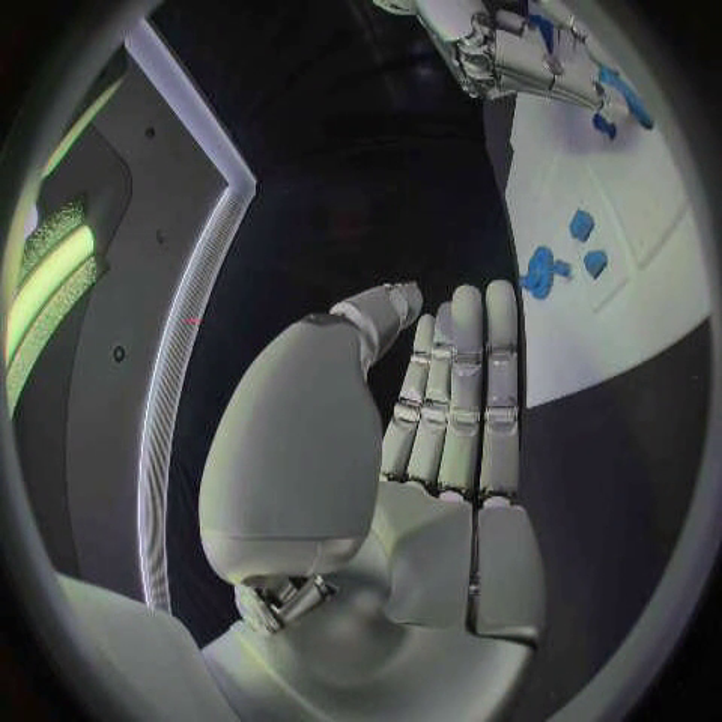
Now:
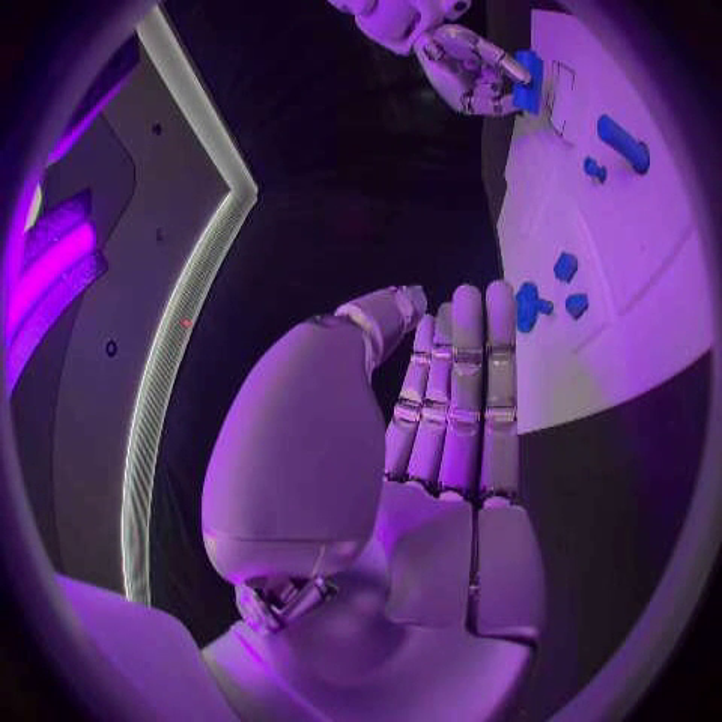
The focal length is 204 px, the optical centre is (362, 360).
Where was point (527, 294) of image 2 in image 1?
[541, 258]
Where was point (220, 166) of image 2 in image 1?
[216, 162]
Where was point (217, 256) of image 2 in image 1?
[219, 252]
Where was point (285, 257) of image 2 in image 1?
[287, 246]
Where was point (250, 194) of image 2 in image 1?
[249, 187]
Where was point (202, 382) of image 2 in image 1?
[210, 379]
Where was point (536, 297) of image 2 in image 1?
[551, 260]
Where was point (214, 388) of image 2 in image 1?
[222, 383]
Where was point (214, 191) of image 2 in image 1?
[212, 188]
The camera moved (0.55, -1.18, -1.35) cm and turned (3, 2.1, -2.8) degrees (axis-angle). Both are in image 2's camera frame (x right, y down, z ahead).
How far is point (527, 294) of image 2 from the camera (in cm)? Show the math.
Match in image 1: (541, 258)
Lens distortion: too large to triangulate
Depth: about 21.6 cm
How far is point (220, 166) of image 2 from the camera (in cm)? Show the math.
Match in image 1: (216, 162)
Lens distortion: too large to triangulate
Depth: about 118.6 cm
